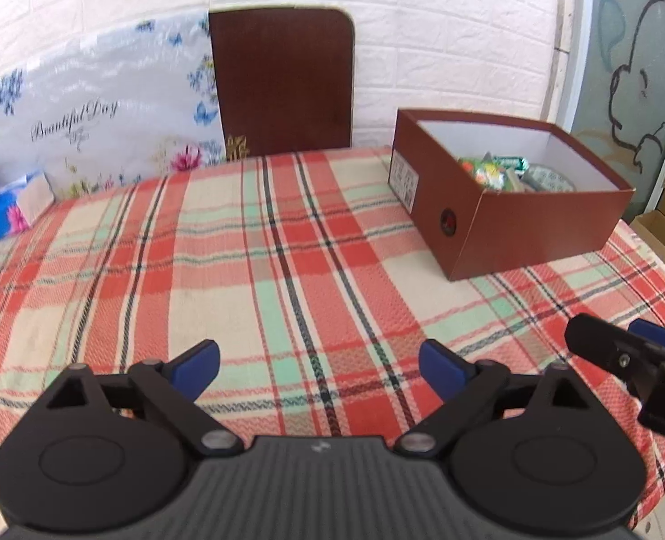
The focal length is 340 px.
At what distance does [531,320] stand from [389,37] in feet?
1.524

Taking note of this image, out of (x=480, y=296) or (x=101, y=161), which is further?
(x=101, y=161)

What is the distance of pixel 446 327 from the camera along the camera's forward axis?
267 millimetres

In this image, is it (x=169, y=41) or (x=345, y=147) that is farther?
(x=345, y=147)

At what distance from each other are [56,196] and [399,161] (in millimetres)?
551

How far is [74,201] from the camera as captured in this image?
1.334 feet

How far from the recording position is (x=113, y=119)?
0.384 m

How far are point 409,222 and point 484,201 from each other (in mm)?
132

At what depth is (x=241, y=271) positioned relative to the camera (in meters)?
0.309

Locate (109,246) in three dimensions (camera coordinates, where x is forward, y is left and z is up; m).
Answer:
(0.327, 0.257, 0.027)

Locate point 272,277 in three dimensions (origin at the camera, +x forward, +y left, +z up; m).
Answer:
(0.305, 0.055, -0.007)

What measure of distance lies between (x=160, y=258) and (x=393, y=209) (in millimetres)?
265

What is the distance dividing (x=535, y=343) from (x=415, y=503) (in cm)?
26.0

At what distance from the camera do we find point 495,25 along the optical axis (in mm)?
451

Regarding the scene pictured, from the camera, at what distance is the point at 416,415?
0.210 meters

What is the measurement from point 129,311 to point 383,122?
1.619 feet

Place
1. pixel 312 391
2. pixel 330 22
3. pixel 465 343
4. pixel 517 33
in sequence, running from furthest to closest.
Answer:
1. pixel 517 33
2. pixel 330 22
3. pixel 465 343
4. pixel 312 391

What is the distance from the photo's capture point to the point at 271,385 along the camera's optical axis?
0.224 metres

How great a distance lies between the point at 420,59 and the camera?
1.573 feet

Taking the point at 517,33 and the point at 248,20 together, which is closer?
the point at 248,20

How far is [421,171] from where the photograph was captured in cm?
33.0

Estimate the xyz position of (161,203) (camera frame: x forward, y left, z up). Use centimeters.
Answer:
(38.8, 22.1, 8.5)

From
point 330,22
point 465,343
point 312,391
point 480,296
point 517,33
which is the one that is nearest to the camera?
point 312,391
